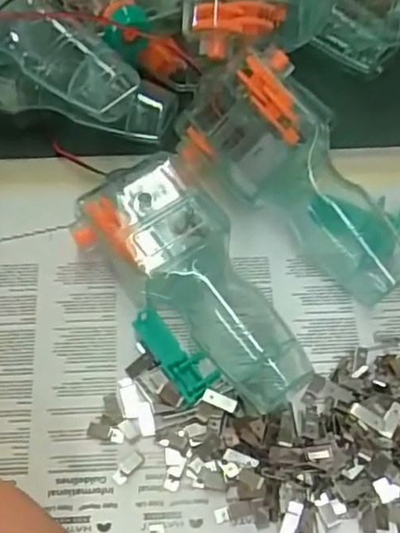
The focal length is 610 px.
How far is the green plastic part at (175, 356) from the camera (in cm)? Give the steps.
Edge pixels: (136, 316), (205, 391)
Physical size ≈ 4.2 cm
Apparent size = √((205 − 136)² + (391 − 316)²) = 102 px
Distance = focal length × physical size ÷ apparent size = 610 × 4.2 ÷ 102 = 25.1 cm
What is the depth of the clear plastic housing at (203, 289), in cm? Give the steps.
Edge pixels: (106, 179), (303, 387)
Physical size ≈ 12.1 cm
Apparent size = √((303 − 106)² + (387 − 179)²) = 286 px
Distance = focal length × physical size ÷ apparent size = 610 × 12.1 ÷ 286 = 25.8 cm
